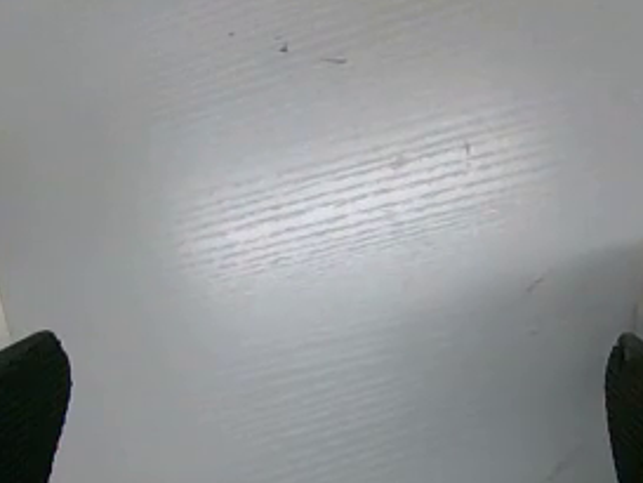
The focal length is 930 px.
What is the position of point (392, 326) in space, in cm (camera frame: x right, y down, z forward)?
(3.0, 3.6, 39.3)

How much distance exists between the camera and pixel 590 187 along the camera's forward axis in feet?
1.243

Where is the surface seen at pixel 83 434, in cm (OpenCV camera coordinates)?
(-10.6, 8.6, 41.7)

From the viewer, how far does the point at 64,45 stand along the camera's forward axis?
0.418 meters

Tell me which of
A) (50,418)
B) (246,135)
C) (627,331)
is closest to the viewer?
(50,418)

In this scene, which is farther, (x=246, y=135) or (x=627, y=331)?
(x=246, y=135)

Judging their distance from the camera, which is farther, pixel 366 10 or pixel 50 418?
pixel 366 10

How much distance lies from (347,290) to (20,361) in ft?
0.874

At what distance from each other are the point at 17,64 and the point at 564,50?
0.241 metres

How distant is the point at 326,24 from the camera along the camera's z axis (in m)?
0.398

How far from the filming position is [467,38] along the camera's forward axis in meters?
0.388

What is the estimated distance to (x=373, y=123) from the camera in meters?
0.394

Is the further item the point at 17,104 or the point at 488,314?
the point at 17,104

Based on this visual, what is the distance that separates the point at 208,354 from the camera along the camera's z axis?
0.407 meters

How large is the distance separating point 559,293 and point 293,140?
0.426ft

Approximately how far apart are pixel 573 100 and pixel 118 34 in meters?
0.199

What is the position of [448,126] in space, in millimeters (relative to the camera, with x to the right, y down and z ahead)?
(54, -49, 389)

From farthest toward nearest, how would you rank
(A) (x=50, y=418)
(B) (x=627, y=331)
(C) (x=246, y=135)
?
1. (C) (x=246, y=135)
2. (B) (x=627, y=331)
3. (A) (x=50, y=418)

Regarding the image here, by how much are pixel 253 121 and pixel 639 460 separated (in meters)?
0.304

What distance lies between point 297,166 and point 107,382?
128mm

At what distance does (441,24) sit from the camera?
1.278 feet

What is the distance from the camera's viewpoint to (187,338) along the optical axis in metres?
0.408

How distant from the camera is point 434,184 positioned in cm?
39.0
